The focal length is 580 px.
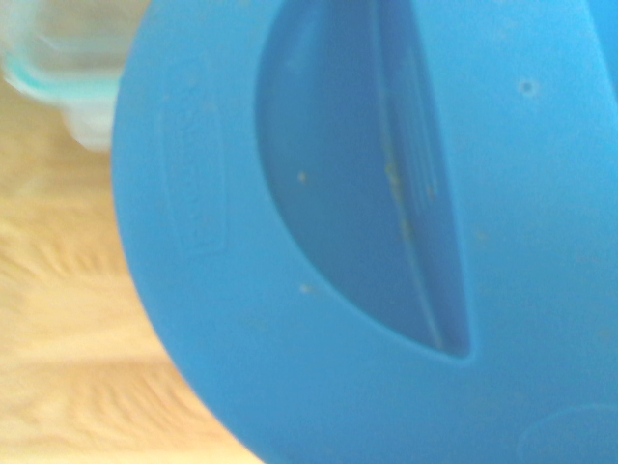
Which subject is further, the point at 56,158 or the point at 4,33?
the point at 56,158

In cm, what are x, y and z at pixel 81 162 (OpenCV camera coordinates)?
(-14.2, -4.4, 36.9)

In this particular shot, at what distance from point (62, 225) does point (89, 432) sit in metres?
0.122

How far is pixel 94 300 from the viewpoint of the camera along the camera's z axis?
0.342 meters

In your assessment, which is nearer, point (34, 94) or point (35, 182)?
point (34, 94)

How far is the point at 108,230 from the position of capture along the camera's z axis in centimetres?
35.6

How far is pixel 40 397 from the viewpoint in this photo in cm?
32.4

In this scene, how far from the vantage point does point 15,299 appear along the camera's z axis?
341 millimetres

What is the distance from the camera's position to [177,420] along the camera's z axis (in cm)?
32.2

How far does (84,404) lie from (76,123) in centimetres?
15.3

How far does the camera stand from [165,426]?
1.053 ft

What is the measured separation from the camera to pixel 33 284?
13.55 inches

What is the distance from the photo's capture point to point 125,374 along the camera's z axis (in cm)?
32.9

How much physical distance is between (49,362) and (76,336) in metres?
0.019

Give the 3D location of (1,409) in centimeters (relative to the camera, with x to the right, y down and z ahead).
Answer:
(-16.8, 9.6, 32.2)

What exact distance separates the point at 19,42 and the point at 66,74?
1.09 inches

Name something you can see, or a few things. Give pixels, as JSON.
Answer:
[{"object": "blue lid", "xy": [386, 233]}]
